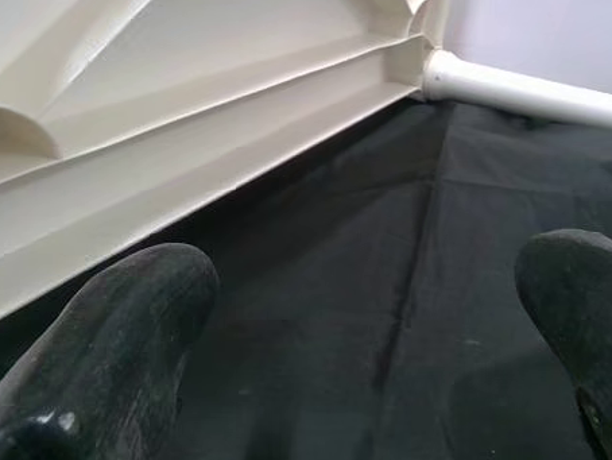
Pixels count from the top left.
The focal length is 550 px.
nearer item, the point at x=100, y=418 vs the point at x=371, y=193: The point at x=100, y=418.
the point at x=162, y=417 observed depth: 3.1 in.
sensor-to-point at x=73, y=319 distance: 2.8 in.
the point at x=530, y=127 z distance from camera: 18.4 in.
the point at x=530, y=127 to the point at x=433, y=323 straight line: 11.4 in.
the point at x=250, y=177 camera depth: 12.4 in.
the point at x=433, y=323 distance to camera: 9.8 in.
